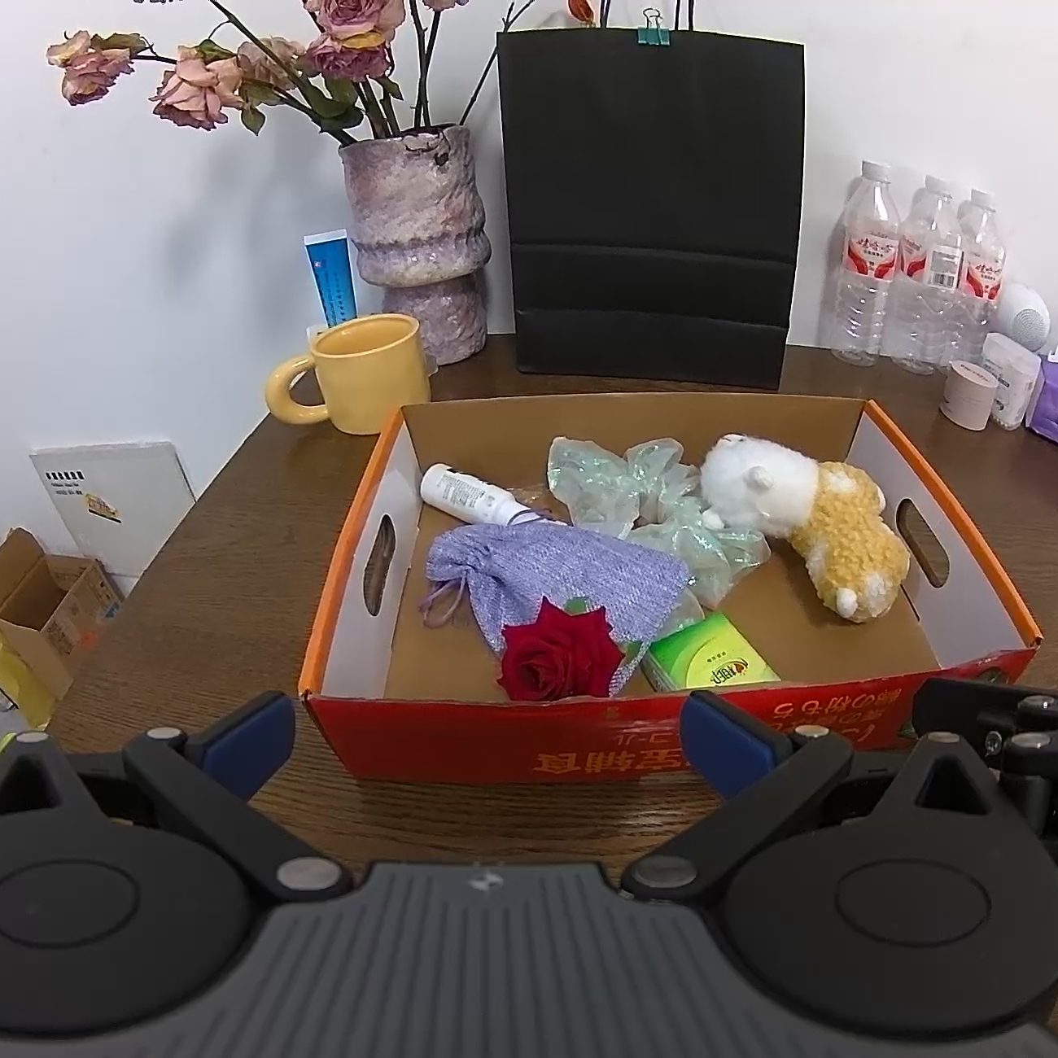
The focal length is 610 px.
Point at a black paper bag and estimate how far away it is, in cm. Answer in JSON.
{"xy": [650, 205], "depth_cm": 44.0}
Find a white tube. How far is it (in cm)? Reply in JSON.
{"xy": [467, 495], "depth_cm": 38.3}
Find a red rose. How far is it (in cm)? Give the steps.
Location: (560, 662)
Edges: (503, 648), (627, 658)
Size in pixels = sqrt((627 - 503)^2 + (658 - 648)^2) = 124 px
Physical size ≈ 5.6 cm
Depth = focal length * physical size / size in pixels = 610 * 5.6 / 124 = 27.5 cm
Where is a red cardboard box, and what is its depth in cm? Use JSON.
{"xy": [577, 746], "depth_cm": 23.1}
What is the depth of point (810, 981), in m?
0.036
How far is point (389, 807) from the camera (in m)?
0.259
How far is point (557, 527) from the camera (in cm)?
32.0
